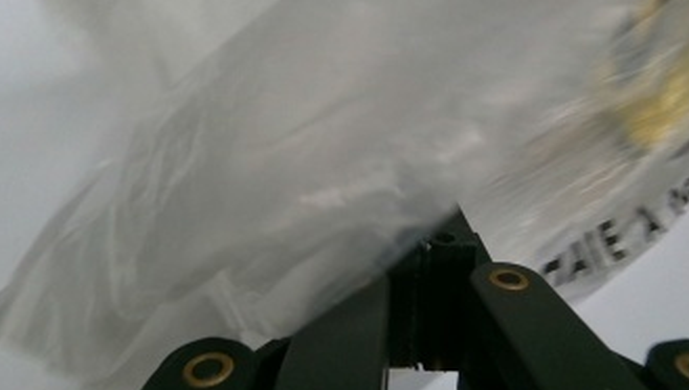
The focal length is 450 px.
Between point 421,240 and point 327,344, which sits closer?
point 327,344

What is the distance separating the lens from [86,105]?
165 mm

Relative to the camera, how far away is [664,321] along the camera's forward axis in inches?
6.97

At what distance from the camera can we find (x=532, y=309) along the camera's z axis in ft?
0.21

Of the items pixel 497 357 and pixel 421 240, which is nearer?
pixel 497 357

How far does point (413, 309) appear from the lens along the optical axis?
0.08 metres

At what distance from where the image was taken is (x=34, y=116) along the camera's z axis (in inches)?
6.22

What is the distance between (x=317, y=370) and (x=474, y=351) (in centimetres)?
3.1

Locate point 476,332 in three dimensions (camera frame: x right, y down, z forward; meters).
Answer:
(0.021, 0.022, 0.071)

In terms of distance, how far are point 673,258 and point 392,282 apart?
17.6cm

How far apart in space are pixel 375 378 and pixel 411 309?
2.8 cm

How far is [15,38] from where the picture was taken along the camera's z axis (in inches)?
6.58

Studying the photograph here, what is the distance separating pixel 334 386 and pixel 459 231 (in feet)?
0.13

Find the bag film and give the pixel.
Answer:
(331, 128)

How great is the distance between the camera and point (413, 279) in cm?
7.9

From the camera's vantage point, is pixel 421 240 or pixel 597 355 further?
pixel 421 240

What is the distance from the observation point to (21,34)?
169 mm

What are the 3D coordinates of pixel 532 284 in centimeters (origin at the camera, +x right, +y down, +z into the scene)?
(2.9, 1.4, 7.0)
